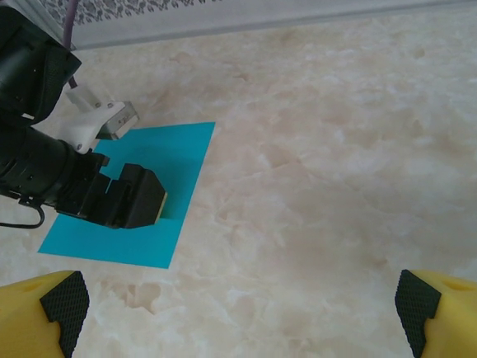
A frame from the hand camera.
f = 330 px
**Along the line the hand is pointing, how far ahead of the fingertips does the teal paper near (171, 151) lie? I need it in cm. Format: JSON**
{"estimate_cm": 32}

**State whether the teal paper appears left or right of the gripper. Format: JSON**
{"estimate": "left"}

